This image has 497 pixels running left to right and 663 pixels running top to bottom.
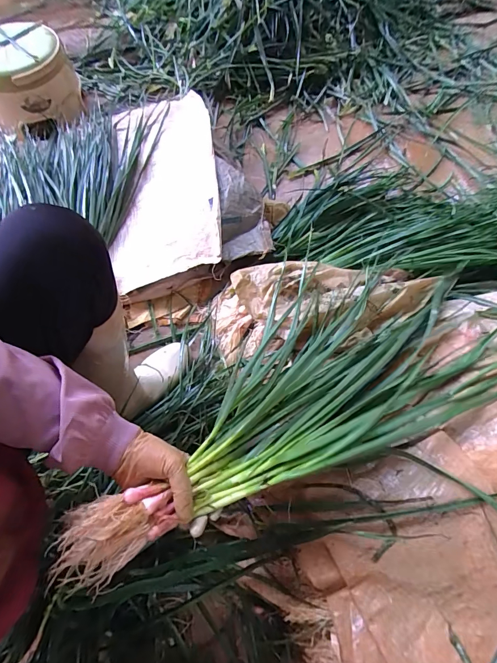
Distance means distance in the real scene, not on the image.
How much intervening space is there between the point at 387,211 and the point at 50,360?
824 mm

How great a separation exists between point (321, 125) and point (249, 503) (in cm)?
109.7

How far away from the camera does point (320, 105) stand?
1.158 metres

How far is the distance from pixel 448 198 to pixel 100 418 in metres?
1.046

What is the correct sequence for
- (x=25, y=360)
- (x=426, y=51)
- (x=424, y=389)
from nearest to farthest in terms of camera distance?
(x=25, y=360) → (x=424, y=389) → (x=426, y=51)

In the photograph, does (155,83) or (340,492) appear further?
(155,83)

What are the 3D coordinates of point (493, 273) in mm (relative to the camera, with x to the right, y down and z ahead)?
(516, -123, 791)

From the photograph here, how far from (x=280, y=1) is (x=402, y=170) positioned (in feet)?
2.175

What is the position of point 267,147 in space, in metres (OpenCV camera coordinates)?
(0.052, -0.545, 1.067)

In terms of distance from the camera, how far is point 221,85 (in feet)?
3.683

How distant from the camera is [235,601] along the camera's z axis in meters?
0.600

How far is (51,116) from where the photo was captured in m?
1.007

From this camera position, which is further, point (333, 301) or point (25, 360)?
point (333, 301)

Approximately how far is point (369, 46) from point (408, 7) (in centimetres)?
36.1

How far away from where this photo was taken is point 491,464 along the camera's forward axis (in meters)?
0.475

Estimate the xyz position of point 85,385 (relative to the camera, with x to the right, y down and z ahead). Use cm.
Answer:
(-18.6, 6.2, 39.7)

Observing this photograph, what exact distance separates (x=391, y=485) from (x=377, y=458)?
37 millimetres

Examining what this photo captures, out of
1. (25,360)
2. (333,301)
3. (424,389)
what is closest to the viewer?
(25,360)

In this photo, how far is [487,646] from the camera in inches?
17.06

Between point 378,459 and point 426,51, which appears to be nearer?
point 378,459

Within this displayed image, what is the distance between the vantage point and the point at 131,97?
1.113 meters

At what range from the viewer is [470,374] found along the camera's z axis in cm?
56.6

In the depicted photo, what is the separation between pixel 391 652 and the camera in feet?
1.399
